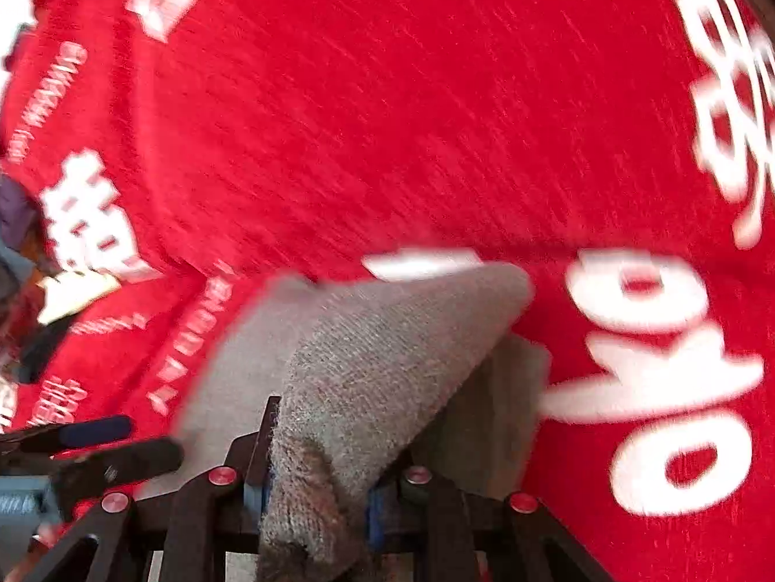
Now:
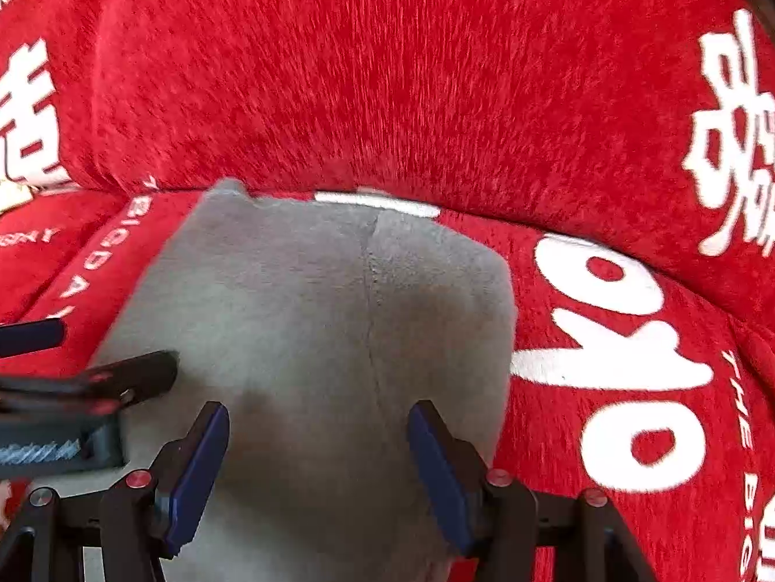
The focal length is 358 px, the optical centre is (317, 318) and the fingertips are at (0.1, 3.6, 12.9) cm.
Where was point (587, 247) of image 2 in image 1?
[620, 263]
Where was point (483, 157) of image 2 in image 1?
[501, 209]
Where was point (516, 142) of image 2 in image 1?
[527, 189]
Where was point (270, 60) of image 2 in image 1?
[296, 162]
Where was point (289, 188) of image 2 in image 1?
[344, 263]
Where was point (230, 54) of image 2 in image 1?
[261, 160]
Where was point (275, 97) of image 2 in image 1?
[310, 193]
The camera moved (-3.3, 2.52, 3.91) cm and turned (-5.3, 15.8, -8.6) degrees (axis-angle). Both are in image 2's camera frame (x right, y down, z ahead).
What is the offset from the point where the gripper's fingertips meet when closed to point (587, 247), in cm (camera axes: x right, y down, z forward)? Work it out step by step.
In image 1: (620, 263)
Lens distortion: too large to triangulate
Estimated depth ≈ 21.3 cm
Right of the camera ≈ 20.8 cm
Down from the camera ≈ -5.4 cm
Offset = (right, down, depth) - fingertips = (20.8, -5.4, 21.3) - (0.1, 3.6, 12.9) = (20.7, -9.0, 8.4) cm
Between the fingers? no
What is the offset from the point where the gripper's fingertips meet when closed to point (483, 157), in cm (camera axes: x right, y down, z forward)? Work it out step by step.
In image 1: (501, 209)
Lens distortion: large, but it mostly cancels out here
Corrected for the turn = (501, 209) rotated by (5.3, -15.8, 8.6) degrees = (408, 205)
Shift in x = 408 - 483 = -75 px
Pixels from centre = 408 - 317 = 91 px
Depth = (focal length · move right - pixels from centre · move ahead) / shift = (358 · (-3.3) - 91 · 3.91) / (-75) = (-1181.4 - 355.81) / (-75) = -1537.21 / (-75) = 20.5 cm
Right of the camera ≈ 11.2 cm
Down from the camera ≈ -10.8 cm
Offset = (right, down, depth) - fingertips = (11.2, -10.8, 20.5) - (0.1, 3.6, 12.9) = (11.1, -14.4, 7.6) cm
Between the fingers? no
